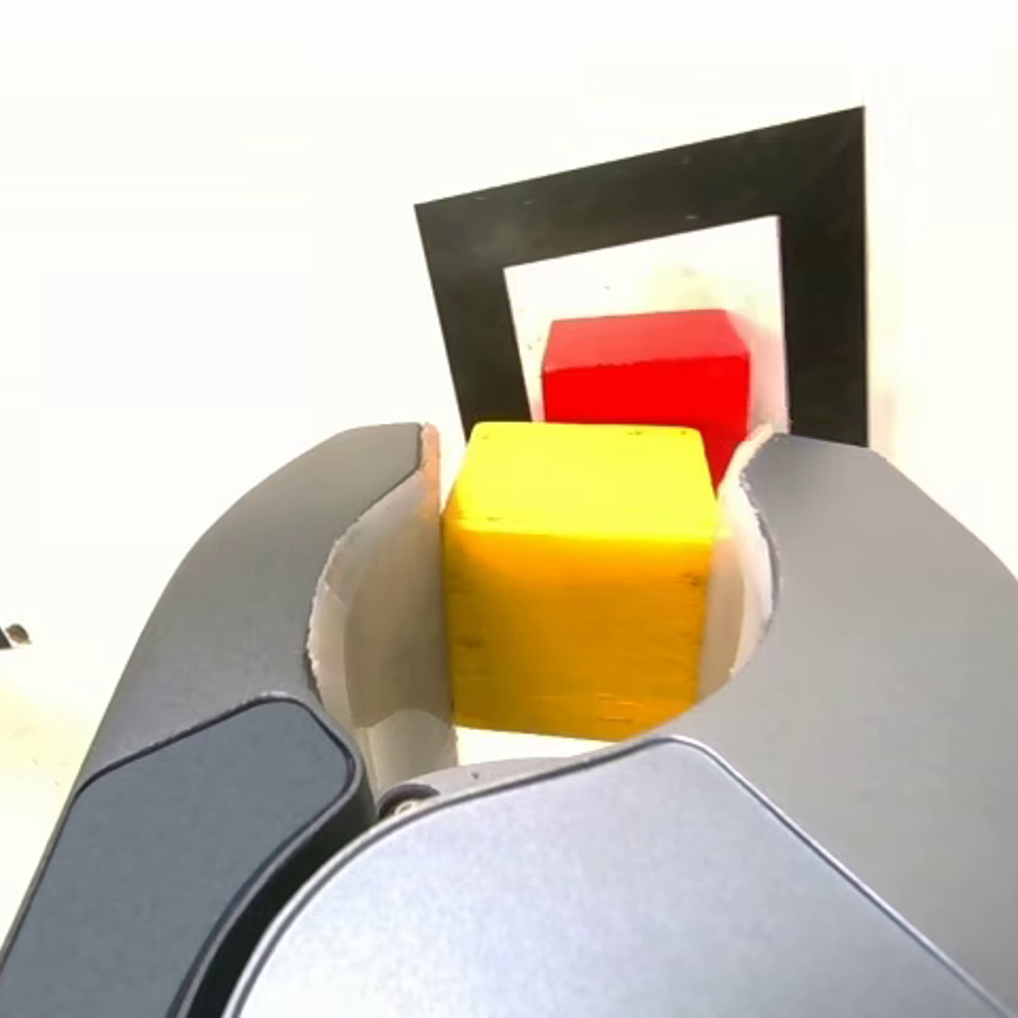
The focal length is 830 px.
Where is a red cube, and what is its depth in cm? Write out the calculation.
Pixel: (673, 370)
Edge pixels: (543, 397), (749, 397)
Size in pixels = 749 - 543 = 206 px
Actual size: about 3.9 cm
Depth = focal length * actual size / size in pixels = 830 * 3.9 / 206 = 15.7 cm
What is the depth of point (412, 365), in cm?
21.1
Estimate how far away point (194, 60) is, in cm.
18.8
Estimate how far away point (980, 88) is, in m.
0.165
